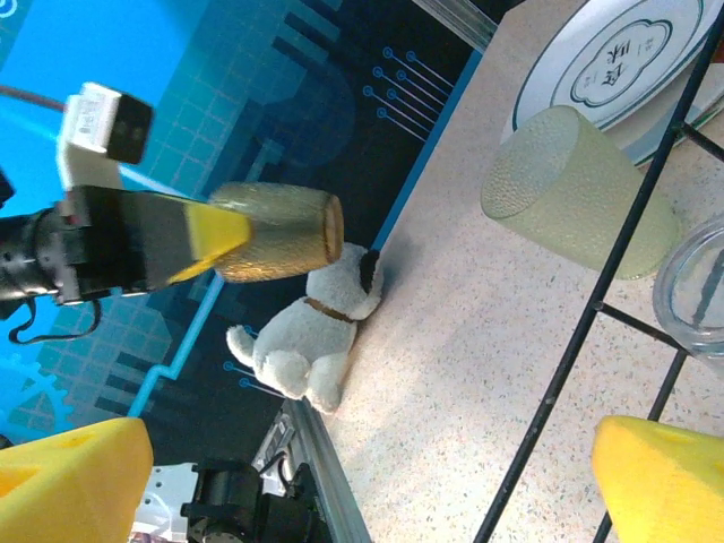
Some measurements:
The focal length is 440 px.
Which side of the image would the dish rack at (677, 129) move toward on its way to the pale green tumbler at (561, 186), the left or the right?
left

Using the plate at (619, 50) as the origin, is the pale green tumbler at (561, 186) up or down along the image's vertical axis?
down

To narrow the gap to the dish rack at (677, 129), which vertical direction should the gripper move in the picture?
up

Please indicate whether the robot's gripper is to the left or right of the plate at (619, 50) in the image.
left

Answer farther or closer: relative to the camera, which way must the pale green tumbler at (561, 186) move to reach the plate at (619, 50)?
farther

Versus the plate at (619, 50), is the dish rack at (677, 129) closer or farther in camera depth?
closer

